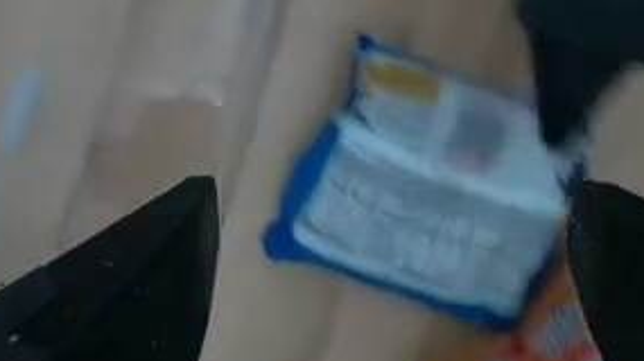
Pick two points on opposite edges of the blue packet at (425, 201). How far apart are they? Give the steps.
Physical size ≈ 11.0 cm
Opposite edges: (391, 292), (472, 81)
Size in pixels = √((472 − 391)² + (292 − 81)²) = 226 px
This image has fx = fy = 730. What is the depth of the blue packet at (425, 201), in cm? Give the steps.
Distance from the camera = focal length × physical size / size in pixels = 730 × 11.0 / 226 = 35.5 cm
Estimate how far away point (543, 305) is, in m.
0.359
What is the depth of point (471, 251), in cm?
35.3
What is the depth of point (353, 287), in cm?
37.2
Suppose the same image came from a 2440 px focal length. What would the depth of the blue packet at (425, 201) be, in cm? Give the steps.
Distance from the camera = focal length × physical size / size in pixels = 2440 × 11.0 / 226 = 118.8 cm
